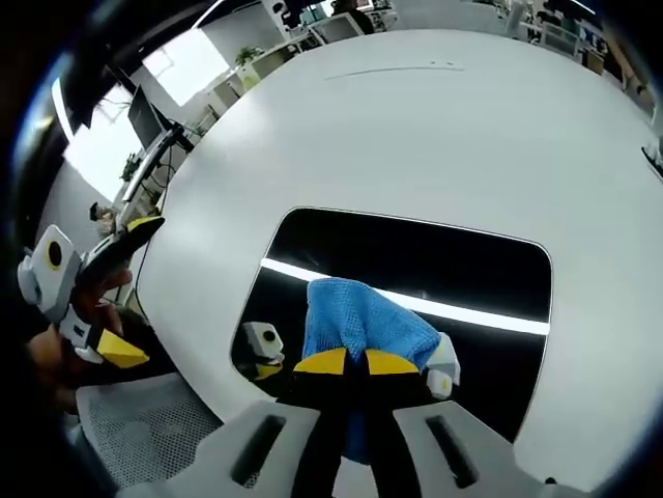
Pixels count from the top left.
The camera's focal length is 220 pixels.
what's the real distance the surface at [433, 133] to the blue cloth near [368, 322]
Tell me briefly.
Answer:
Around 20 cm, point to point.
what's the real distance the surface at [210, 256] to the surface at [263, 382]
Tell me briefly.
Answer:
Around 17 cm, point to point.
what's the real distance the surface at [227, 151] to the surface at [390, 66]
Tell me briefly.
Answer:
Around 38 cm, point to point.
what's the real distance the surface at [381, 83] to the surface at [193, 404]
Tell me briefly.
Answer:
Around 54 cm, point to point.
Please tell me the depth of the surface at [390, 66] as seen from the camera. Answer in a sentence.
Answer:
The camera is 32 cm from the surface at [390, 66].
